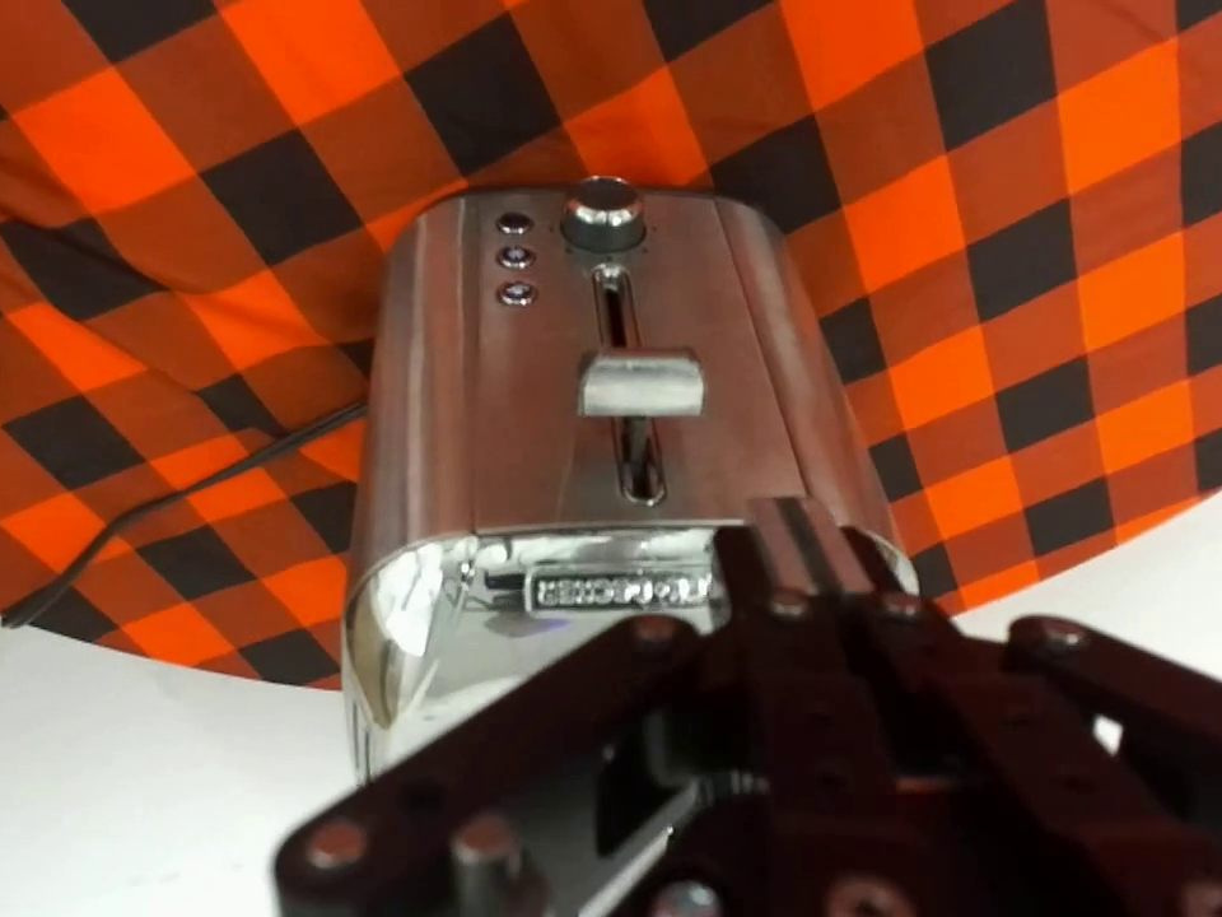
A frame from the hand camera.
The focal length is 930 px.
(1) Depth estimate for the round knob located at 602,227, please. Answer in metres. Format: JSON
Solution: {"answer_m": 0.29}
(2) Determine whether the round knob located at 602,227 is narrower than 0.0098 meters. Format: JSON
Solution: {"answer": false}
